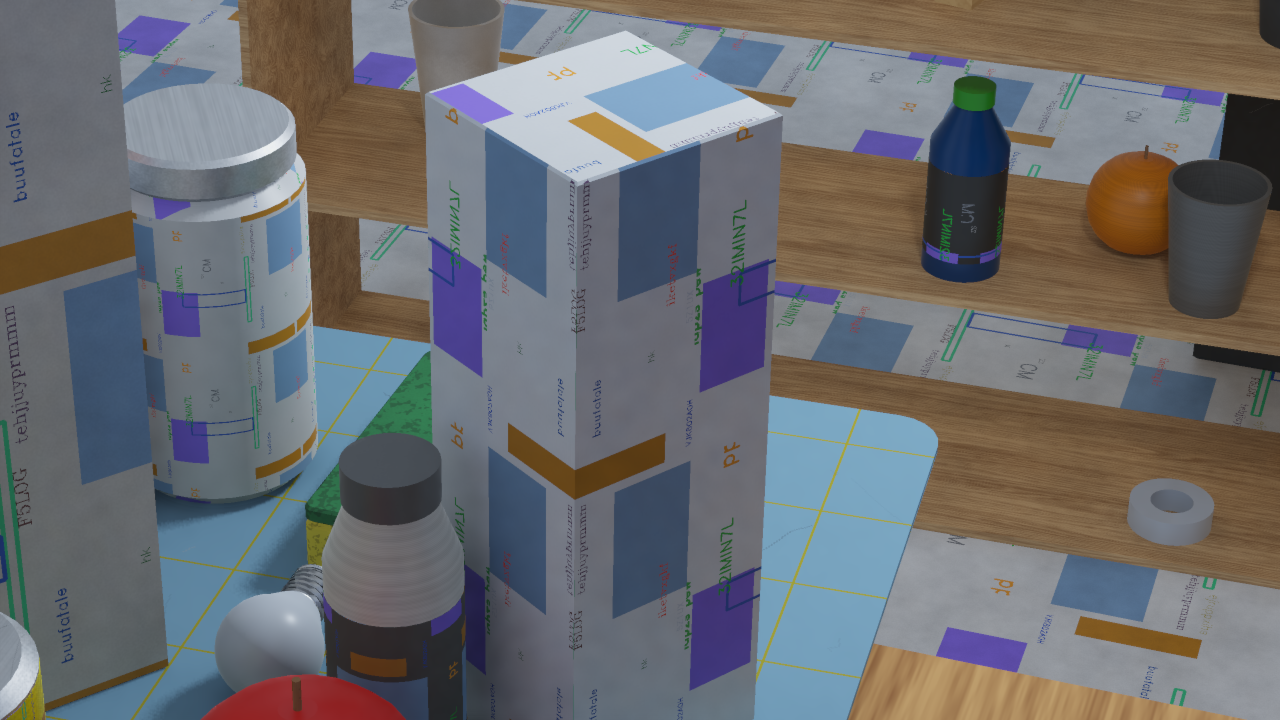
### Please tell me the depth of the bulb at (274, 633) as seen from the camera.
about 91.0 cm

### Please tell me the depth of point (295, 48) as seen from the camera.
about 221.7 cm

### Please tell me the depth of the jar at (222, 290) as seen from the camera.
about 97.9 cm

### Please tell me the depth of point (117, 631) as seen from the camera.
about 92.6 cm

